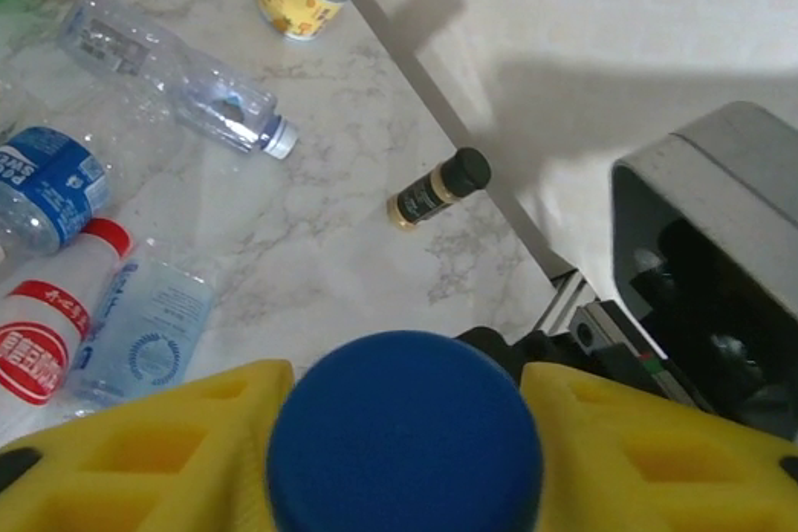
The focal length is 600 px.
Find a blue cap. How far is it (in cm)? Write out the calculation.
Location: (405, 453)
Opposite edges: (268, 452), (540, 452)
Size in the image = 540 - 268 = 272 px
True size ~ 2.9 cm
Distance from the camera = focal length * true size / size in the image = 600 * 2.9 / 272 = 6.4 cm
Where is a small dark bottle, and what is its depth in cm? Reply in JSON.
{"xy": [436, 190], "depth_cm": 53.4}
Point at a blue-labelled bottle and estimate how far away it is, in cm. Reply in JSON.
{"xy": [31, 185], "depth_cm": 32.1}
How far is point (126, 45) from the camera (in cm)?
41.5
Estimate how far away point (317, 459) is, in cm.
6.2
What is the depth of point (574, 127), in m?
0.677
